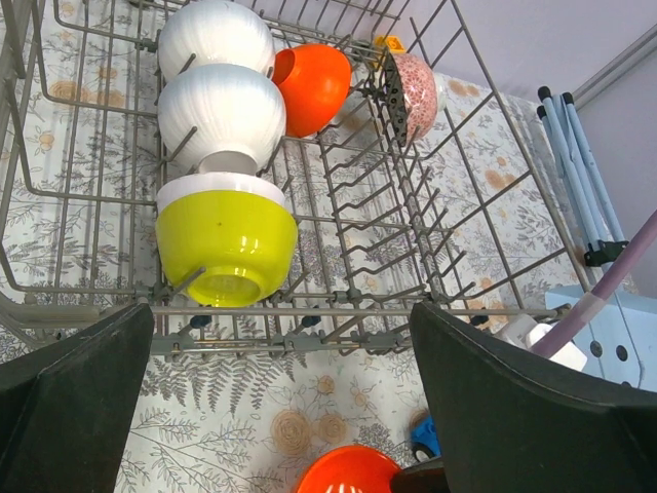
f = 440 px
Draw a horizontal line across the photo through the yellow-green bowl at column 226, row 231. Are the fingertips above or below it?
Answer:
below
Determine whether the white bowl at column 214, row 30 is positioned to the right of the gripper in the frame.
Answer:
no
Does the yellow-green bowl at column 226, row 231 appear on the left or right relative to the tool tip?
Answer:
left
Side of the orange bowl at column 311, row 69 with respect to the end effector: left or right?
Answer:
right
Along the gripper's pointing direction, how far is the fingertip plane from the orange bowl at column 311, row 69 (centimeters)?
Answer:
37.0 cm
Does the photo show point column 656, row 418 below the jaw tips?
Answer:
yes
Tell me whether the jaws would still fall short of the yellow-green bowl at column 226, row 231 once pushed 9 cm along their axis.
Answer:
yes
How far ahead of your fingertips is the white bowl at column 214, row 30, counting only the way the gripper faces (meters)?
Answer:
0.327 m
